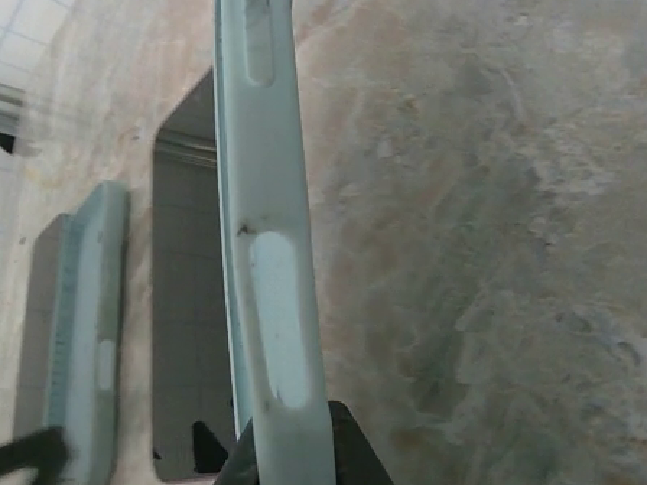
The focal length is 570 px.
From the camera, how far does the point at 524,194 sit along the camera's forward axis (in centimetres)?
11.7

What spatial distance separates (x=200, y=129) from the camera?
22.1 centimetres

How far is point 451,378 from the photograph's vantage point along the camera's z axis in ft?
0.400

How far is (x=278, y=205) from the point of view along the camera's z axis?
7.0 cm

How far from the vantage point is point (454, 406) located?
120mm

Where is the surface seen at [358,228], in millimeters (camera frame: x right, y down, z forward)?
(9, -4, 153)

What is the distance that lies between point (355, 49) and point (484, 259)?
0.081m

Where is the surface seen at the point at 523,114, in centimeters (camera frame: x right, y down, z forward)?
(4.2, -2.7, 12.1)

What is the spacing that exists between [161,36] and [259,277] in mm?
272

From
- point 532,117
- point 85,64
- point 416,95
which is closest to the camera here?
point 532,117

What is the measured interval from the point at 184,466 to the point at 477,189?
0.133 meters

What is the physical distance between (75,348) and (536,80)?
0.882 ft

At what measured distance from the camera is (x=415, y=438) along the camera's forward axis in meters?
0.126

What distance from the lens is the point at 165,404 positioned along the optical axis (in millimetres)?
202

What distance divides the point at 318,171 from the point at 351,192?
1.9 cm

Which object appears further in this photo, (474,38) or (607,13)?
(474,38)

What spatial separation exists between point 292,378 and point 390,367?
0.072 m

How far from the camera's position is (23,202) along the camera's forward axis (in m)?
0.492

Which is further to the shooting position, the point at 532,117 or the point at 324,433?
the point at 532,117

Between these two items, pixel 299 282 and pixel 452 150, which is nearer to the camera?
pixel 299 282

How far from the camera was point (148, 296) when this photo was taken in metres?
0.247

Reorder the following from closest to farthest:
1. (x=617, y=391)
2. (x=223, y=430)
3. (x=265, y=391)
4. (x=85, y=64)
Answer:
1. (x=265, y=391)
2. (x=617, y=391)
3. (x=223, y=430)
4. (x=85, y=64)

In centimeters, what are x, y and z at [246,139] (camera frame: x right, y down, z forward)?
(-1.0, -1.3, 7.2)
